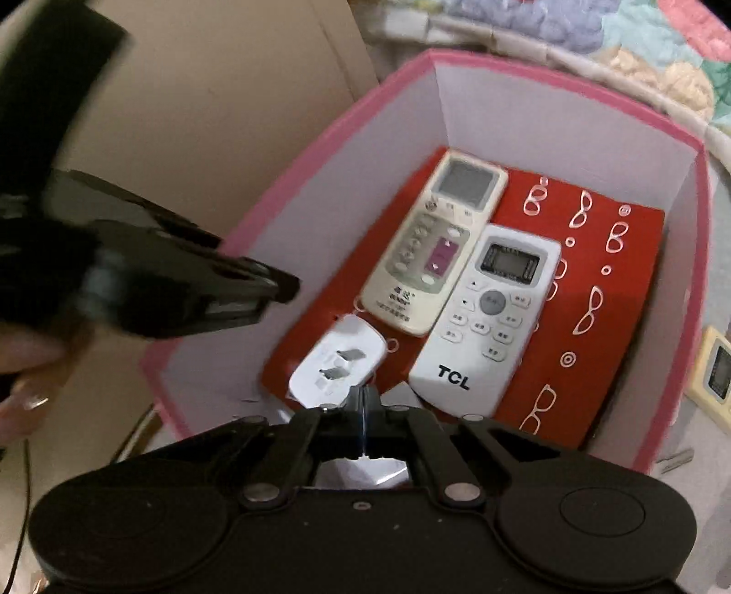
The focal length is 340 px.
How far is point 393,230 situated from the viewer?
0.242 m

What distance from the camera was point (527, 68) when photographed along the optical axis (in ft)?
0.520

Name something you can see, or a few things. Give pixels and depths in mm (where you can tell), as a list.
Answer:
- cream remote (434, 247): 220 mm
- white plug adapter (338, 361)
- floral quilt (640, 60)
- box (319, 151): 188 mm
- TCL remote (484, 320)

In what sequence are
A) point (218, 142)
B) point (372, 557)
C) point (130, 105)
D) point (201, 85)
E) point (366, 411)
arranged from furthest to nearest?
point (218, 142)
point (201, 85)
point (130, 105)
point (366, 411)
point (372, 557)

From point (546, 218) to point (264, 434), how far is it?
0.735 ft

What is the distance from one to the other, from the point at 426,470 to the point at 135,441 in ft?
1.058

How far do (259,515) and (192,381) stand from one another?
0.155 m

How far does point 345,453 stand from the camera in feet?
0.297

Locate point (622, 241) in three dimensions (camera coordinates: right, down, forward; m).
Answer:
(0.182, -0.053, 0.181)

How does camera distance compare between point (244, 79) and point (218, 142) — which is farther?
point (218, 142)

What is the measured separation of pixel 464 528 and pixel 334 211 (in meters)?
0.207

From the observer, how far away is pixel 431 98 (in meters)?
0.223

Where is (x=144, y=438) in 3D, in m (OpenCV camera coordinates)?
(-0.208, 0.116, 0.264)

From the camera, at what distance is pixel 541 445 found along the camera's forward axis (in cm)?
7.0

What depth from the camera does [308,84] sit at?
21.3 centimetres

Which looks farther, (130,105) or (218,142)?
(218,142)

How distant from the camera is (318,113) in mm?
239

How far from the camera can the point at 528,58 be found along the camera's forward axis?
0.628 ft
